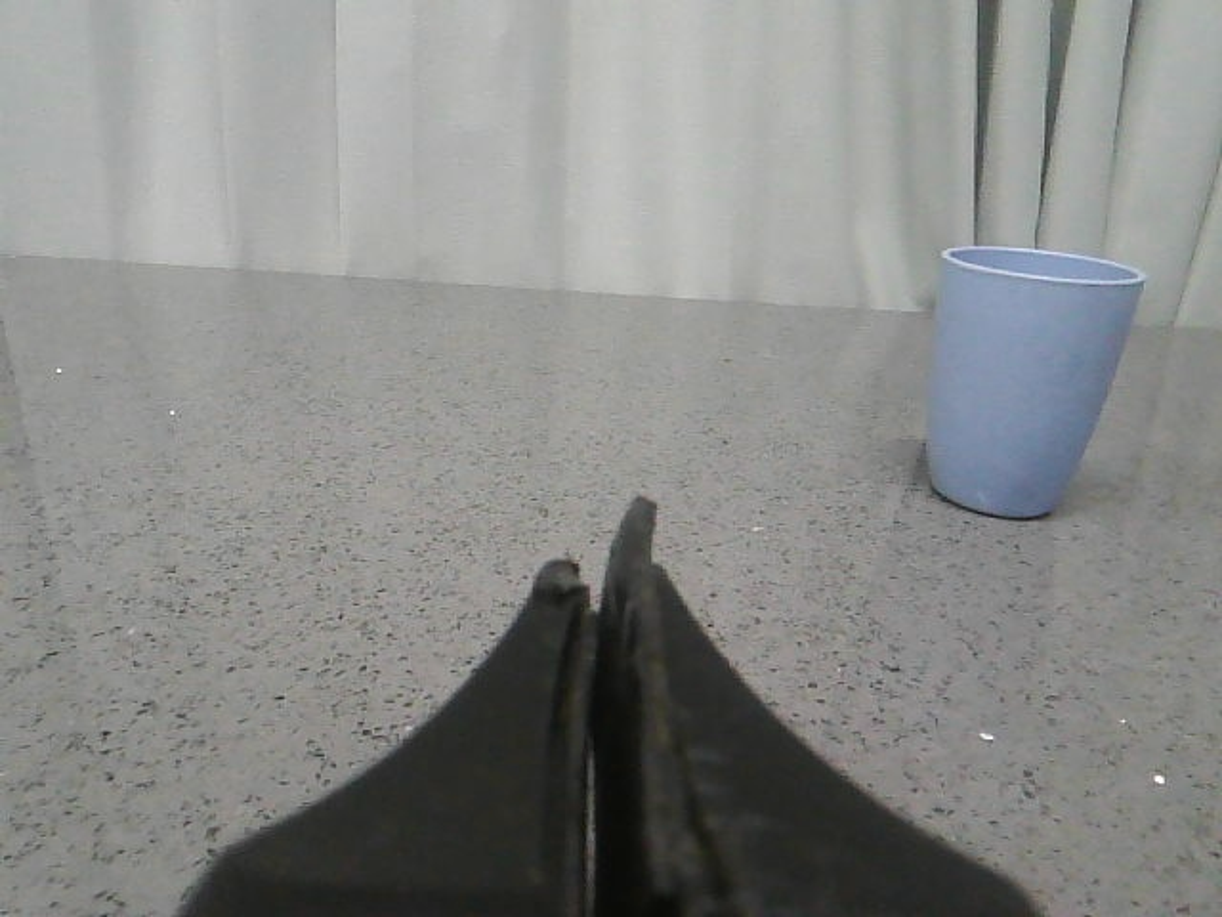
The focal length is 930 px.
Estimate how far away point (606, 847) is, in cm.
8.9
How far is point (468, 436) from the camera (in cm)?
46.0
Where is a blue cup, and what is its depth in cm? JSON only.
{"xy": [1030, 375], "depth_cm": 37.3}
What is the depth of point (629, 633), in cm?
10.1
